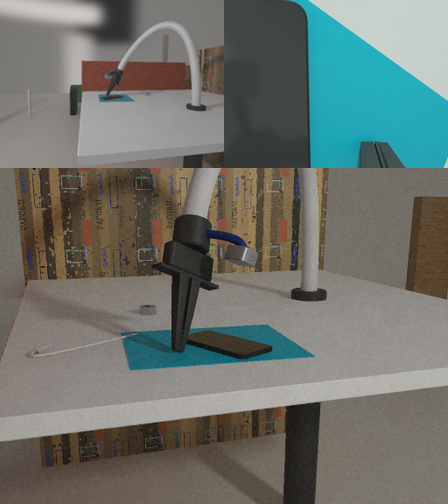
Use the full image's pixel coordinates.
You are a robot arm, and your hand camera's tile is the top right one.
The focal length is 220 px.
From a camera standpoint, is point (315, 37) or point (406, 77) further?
point (406, 77)

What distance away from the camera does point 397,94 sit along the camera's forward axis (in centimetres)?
16.8

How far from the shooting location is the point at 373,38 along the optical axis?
0.525 ft

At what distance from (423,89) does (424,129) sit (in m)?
0.032

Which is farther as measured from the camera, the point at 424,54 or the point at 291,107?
the point at 424,54

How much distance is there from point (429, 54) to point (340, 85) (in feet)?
0.281

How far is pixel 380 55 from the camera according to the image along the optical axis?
161mm

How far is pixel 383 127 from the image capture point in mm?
164

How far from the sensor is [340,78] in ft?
0.489

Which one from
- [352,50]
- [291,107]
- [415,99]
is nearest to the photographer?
[291,107]

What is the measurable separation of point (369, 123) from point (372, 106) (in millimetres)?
13

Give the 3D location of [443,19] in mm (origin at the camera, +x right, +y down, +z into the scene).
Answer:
(92, -55, 186)

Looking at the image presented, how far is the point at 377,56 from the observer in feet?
0.525

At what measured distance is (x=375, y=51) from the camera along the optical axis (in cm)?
15.9

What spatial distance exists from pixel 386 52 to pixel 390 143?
0.227 feet

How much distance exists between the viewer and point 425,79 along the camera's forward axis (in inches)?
7.07

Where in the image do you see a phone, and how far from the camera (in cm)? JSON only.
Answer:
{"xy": [266, 85], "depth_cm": 12.3}

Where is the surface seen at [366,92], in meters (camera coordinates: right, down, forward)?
(0.022, 0.006, 0.157)
